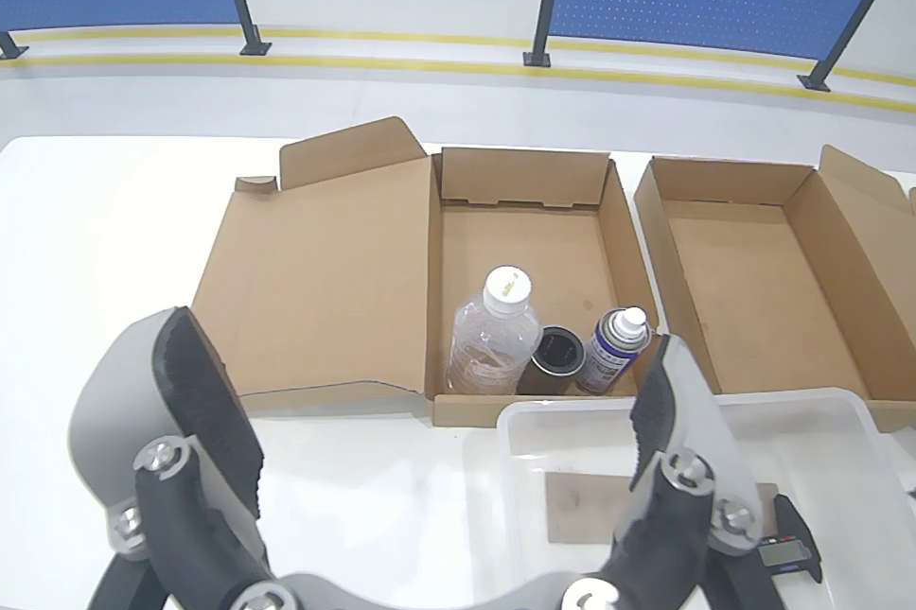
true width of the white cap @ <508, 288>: 3 centimetres.
